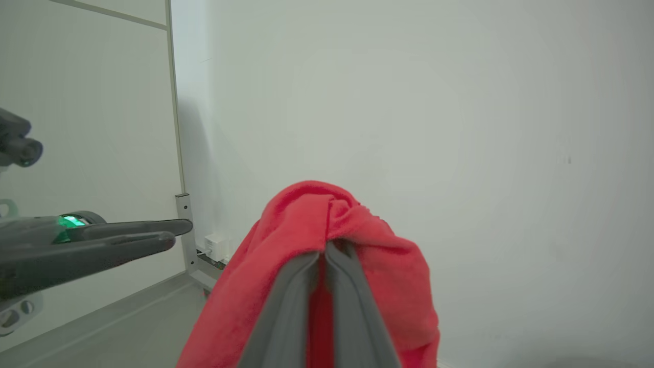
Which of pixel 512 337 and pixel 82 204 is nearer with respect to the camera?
pixel 512 337

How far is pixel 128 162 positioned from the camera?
676mm

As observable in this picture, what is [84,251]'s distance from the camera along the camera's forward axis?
12.6 centimetres

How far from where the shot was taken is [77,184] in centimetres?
59.1

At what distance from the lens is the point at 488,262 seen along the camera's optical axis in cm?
49.8

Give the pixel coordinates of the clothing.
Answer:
(301, 220)

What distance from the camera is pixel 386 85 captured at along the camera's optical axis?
54.4 centimetres

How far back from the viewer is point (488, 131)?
1.505 ft

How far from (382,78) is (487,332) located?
602 millimetres

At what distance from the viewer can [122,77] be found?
62.8cm

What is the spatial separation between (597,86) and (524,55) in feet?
0.39

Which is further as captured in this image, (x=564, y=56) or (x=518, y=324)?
(x=518, y=324)

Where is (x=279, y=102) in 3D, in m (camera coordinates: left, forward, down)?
(0.132, 0.713, -0.230)

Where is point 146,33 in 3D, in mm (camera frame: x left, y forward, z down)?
(486, 653, -409)

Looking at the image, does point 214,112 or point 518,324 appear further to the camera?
point 214,112

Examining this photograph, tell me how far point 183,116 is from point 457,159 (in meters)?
0.99

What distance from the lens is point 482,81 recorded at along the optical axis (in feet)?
1.47

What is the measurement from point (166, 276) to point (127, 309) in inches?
5.31
